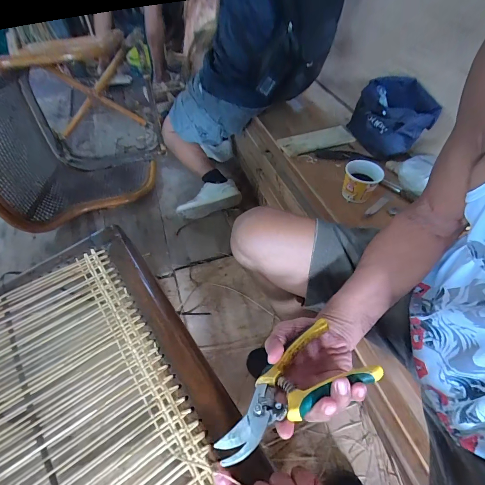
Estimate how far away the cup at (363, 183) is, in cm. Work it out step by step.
Opposite edges: (362, 159), (362, 203)
Physical span ≈ 11.4 cm
Span in the image = 203 - 159 = 44 px
Focal length ≈ 290 px
Depth = focal length · physical span / span in the image = 290 · 11.4 / 44 = 75.1 cm
